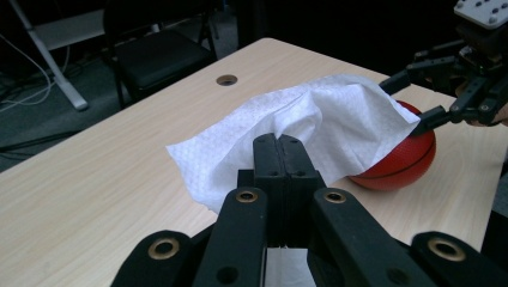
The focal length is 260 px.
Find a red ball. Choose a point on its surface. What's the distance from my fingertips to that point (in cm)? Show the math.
Where the fingertips would meet: at (276, 160), depth ≈ 11.4 cm
Red ball: at (403, 166), depth ≈ 30.0 cm
Forward = object depth - fingertip depth = 30.0 - 11.4 = 18.6 cm
Right of the fingertips ≈ 16.3 cm
Down from the fingertips ≈ 1.9 cm
Straight-line distance = √(forward² + right² + down²) = √(18.6² + 16.3² + 1.9²) = 24.8 cm
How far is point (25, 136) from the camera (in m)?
1.409
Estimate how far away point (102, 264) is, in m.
0.313
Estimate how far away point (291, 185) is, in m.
0.079
